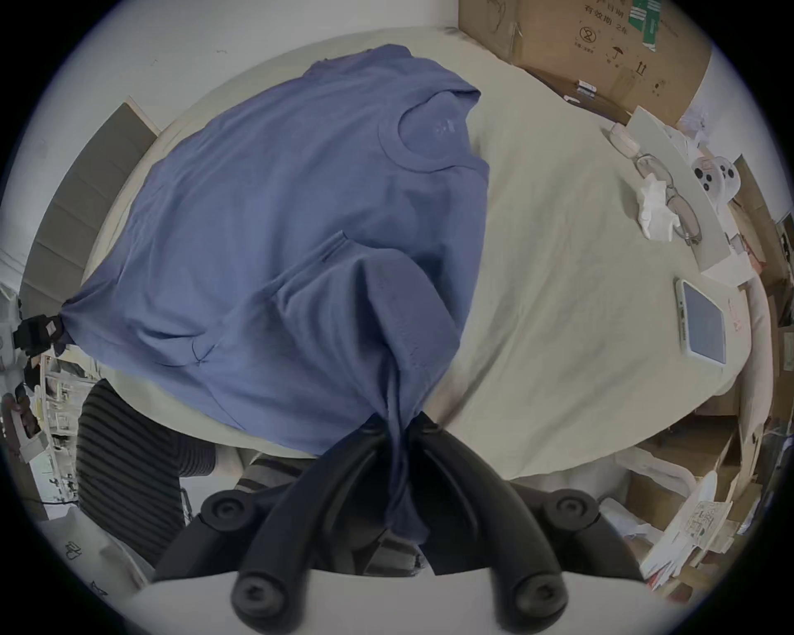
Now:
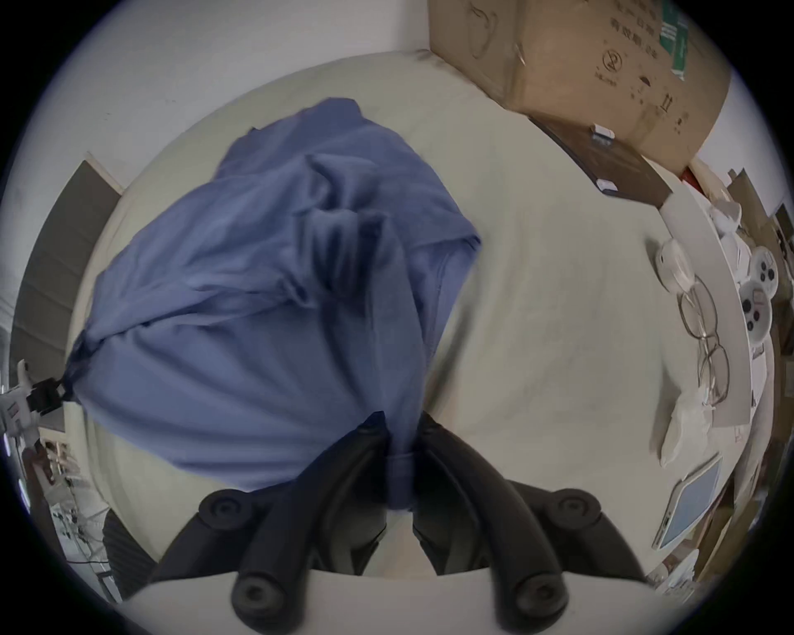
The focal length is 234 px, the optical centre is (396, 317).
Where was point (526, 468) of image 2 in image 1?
[523, 164]
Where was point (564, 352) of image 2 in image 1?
[533, 133]
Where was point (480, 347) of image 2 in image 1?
[485, 121]
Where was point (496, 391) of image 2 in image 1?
[496, 133]
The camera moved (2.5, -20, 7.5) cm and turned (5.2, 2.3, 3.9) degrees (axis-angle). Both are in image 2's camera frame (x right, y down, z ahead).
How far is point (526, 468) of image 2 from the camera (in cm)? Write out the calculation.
In image 1: (523, 164)
Lens distortion: too large to triangulate
Estimated depth: about 9.3 cm
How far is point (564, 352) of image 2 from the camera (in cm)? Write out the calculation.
In image 1: (533, 133)
Lens distortion: too large to triangulate
Estimated depth: about 11.0 cm
